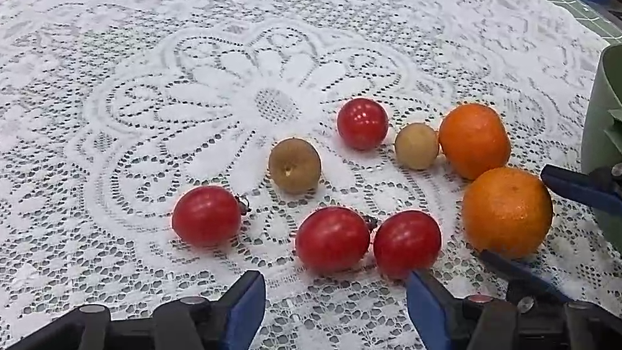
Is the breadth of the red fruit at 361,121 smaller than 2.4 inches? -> yep
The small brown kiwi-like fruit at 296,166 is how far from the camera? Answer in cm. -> 23 centimeters
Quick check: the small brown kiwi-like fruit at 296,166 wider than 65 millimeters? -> nope
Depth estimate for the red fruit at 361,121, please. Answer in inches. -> 10 inches
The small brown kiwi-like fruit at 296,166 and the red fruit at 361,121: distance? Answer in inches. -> 2 inches
